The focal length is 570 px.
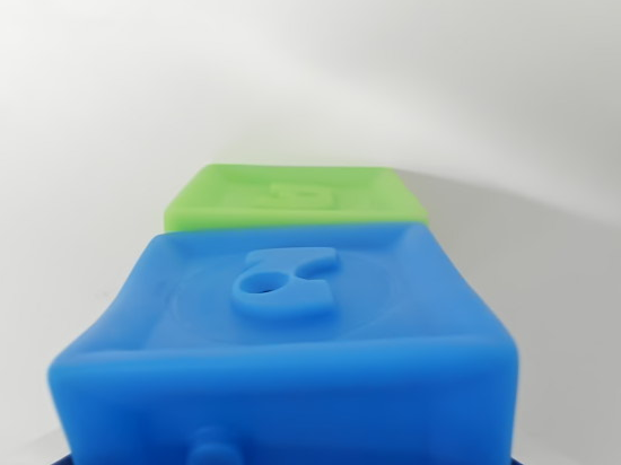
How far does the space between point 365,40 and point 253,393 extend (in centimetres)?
11.3

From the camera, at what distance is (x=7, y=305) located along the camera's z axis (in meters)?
0.17

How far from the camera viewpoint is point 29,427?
18.5 centimetres

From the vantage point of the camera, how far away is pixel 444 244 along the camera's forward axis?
0.556ft

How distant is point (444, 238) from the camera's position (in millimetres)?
169

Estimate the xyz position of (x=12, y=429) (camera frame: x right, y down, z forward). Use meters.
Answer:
(-0.097, 0.064, 0.185)

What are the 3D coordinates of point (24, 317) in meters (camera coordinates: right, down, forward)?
(-0.087, 0.026, 0.174)

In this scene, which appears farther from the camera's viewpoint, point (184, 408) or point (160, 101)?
point (160, 101)

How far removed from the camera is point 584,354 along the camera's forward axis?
180mm

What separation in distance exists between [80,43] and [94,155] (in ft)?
0.10

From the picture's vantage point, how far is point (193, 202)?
0.399 feet

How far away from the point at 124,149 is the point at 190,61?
0.03 metres

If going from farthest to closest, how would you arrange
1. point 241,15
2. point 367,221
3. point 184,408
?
point 241,15 → point 367,221 → point 184,408

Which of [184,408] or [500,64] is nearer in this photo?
[184,408]

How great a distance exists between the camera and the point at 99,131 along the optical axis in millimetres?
159

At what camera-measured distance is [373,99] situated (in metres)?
0.16

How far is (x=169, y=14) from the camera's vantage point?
0.15 m

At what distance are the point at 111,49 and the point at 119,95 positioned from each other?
12 millimetres

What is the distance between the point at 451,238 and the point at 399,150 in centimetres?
3.1

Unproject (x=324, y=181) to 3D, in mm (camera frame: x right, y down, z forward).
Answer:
(4, -14, 153)

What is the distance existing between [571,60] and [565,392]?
102 mm

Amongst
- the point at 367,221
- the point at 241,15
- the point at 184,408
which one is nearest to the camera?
the point at 184,408

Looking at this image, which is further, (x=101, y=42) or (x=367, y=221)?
(x=101, y=42)
